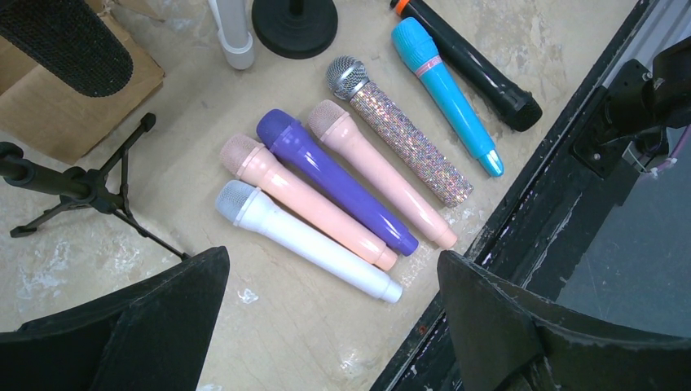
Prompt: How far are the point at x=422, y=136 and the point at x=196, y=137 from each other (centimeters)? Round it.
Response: 27 cm

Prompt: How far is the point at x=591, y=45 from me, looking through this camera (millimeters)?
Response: 544 mm

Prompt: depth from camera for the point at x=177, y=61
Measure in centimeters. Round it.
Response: 42 cm

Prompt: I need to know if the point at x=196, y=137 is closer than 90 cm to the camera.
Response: yep

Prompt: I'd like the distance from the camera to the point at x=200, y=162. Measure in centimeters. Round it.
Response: 41 cm

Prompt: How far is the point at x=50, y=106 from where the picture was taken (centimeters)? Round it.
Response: 28 cm

